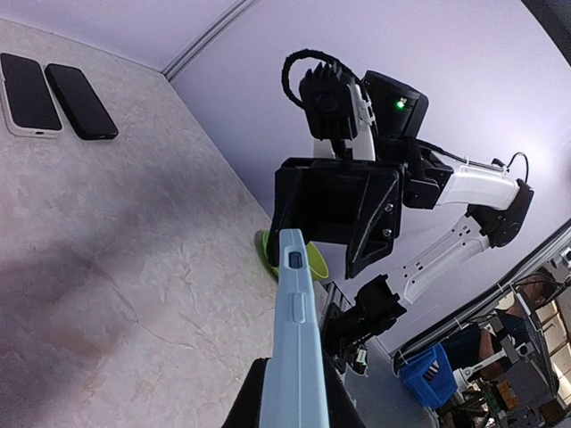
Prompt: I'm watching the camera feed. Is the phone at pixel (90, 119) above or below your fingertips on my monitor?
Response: above

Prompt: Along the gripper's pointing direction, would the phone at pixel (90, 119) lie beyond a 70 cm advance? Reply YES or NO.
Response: NO

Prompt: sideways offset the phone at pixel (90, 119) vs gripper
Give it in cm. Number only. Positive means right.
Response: -26

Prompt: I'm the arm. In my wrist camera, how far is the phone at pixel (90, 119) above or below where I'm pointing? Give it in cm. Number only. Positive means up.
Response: +5

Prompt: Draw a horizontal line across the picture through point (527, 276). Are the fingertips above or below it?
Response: below

